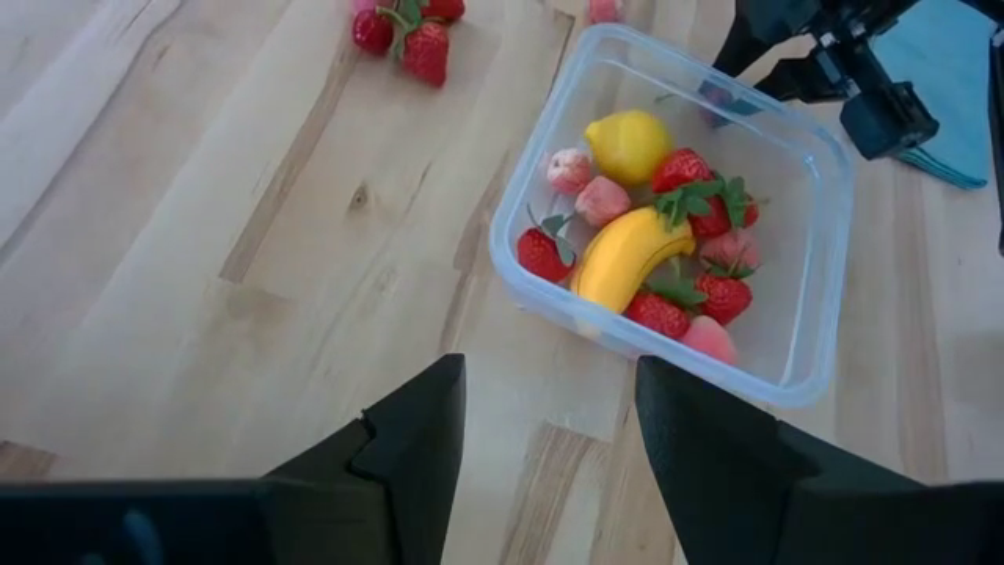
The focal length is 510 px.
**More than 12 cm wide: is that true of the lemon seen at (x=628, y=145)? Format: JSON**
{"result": false}

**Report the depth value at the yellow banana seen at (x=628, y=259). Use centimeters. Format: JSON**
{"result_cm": 26.9}

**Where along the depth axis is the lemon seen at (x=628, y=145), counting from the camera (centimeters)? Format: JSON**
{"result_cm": 29.1}

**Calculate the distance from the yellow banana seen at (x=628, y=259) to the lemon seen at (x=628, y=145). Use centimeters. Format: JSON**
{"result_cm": 7.1}

